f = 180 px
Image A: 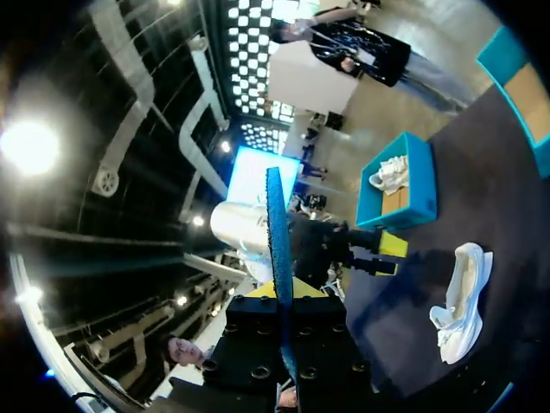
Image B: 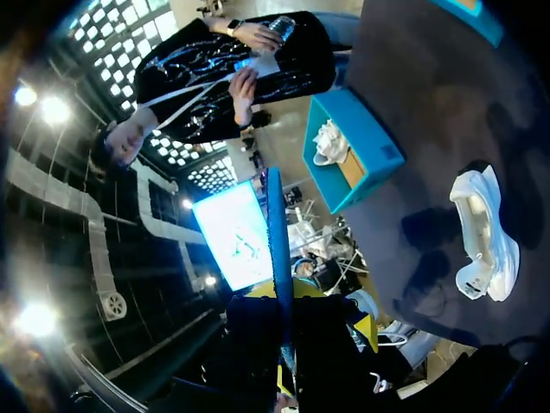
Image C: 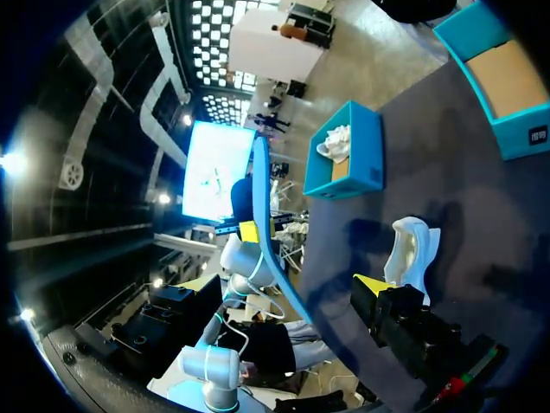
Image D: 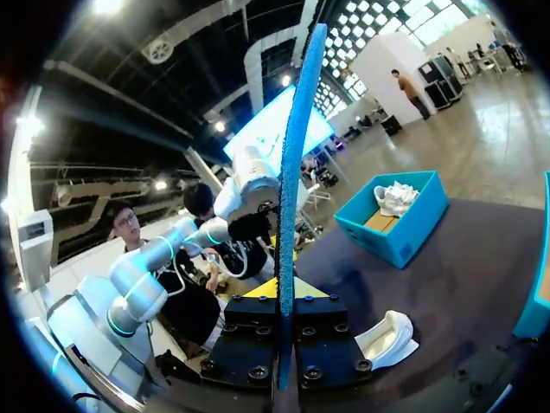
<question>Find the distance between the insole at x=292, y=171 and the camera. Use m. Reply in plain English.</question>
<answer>The distance from the camera to the insole at x=292, y=171 is 0.07m.</answer>
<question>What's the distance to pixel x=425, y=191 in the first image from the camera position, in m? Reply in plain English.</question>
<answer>The estimated depth of pixel x=425, y=191 in the first image from the camera is 0.43m.</answer>
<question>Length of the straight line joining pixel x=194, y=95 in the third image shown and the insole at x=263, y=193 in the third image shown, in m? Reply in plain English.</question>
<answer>The real-world distance between pixel x=194, y=95 in the third image shown and the insole at x=263, y=193 in the third image shown is approximately 8.40m.</answer>
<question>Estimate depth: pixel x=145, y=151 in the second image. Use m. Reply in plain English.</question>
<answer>The camera is separated from pixel x=145, y=151 in the second image by 5.62m.</answer>
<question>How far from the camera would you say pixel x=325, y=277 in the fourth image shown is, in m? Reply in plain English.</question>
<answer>The camera is separated from pixel x=325, y=277 in the fourth image shown by 0.67m.</answer>
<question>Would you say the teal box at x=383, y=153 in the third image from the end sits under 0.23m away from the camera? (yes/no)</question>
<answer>no</answer>
